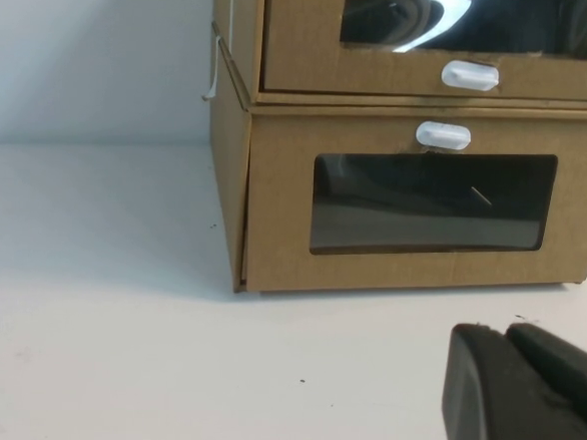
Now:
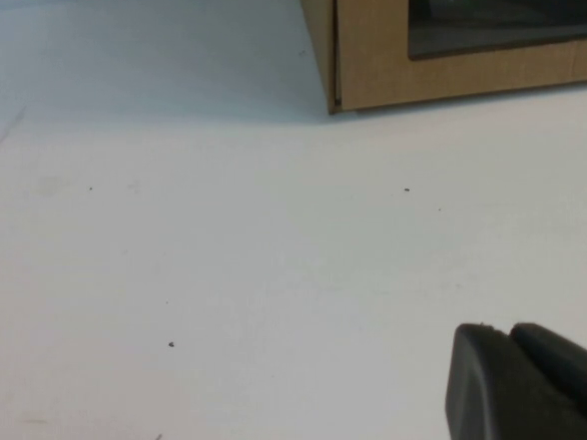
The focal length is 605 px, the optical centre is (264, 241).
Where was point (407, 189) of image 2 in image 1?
[302, 380]
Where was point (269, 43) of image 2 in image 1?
[183, 213]
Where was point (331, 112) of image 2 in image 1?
[235, 290]
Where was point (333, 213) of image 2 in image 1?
[229, 401]
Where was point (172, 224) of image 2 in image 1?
[61, 400]
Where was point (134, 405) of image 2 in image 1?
out of view
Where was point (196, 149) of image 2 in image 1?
[98, 317]
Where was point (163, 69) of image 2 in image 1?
[75, 227]
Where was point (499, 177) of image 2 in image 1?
[387, 375]
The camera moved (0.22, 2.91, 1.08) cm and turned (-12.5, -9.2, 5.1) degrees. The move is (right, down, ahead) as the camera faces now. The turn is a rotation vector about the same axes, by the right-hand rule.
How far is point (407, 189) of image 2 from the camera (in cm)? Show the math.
Same point in image 1: (302, 380)
Lens distortion: small
With the camera's turn undone = (302, 380) rotated by (12.5, 9.2, -5.1) degrees = (406, 239)
Disparity in y = 239 − 189 = 50 px
Pixels from centre = 239 − 241 = -2 px
Depth = (focal length × move down − pixels from centre × move ahead) / disparity = (605 × 2.91 − (-2) × 1.08) / 50 = (1760.55 − (-2.16)) / 50 = 1762.71 / 50 = 35.3 cm
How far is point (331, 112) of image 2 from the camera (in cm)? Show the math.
Same point in image 1: (235, 290)
Lens distortion: small
With the camera's turn undone = (235, 290) rotated by (12.5, 9.2, -5.1) degrees = (331, 155)
Disparity in y = 155 − 112 = 43 px
Pixels from centre = 155 − 241 = -86 px
Depth = (focal length × move down − pixels from centre × move ahead) / disparity = (605 × 2.91 − (-86) × 1.08) / 43 = (1760.55 − (-92.88)) / 43 = 1853.43 / 43 = 43.1 cm
